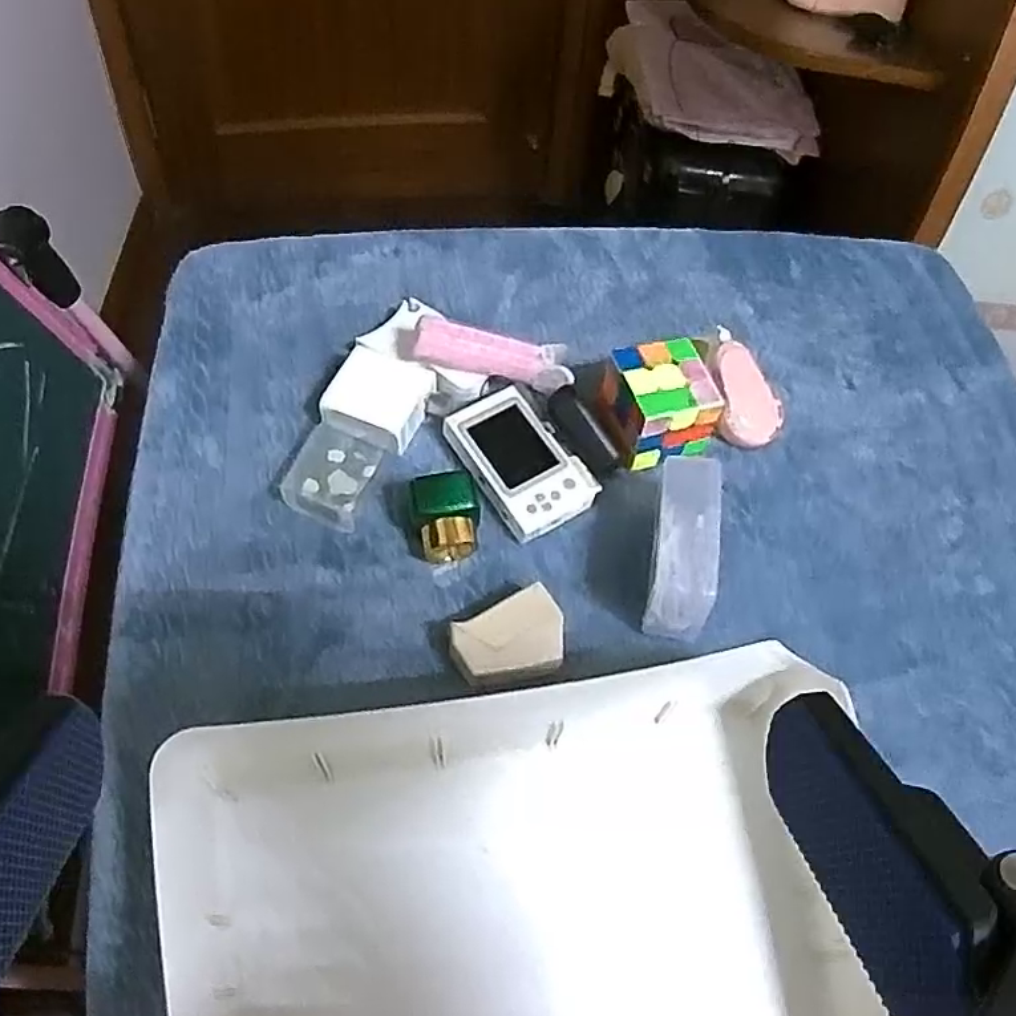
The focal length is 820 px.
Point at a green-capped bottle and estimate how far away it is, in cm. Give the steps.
Position in the image: (445, 515)
Endpoints: (440, 473), (445, 563)
Span in the image = sqrt((445 - 440)^2 + (563 - 473)^2) = 90 px
Physical span ≈ 5.0 cm
Distance = focal length * physical span / span in the image = 820 * 5.0 / 90 = 45.6 cm
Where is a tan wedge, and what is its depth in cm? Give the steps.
Position in the image: (506, 635)
Endpoints: (455, 669), (564, 619)
Span in the image = sqrt((564 - 455)^2 + (669 - 619)^2) = 120 px
Physical span ≈ 6.3 cm
Distance = focal length * physical span / span in the image = 820 * 6.3 / 120 = 43.0 cm
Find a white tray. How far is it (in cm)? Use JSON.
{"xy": [290, 764], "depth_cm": 37.3}
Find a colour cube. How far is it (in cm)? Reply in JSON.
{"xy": [660, 397], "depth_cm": 46.1}
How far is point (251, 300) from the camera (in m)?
0.578
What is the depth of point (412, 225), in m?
1.561
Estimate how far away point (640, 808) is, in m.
0.384
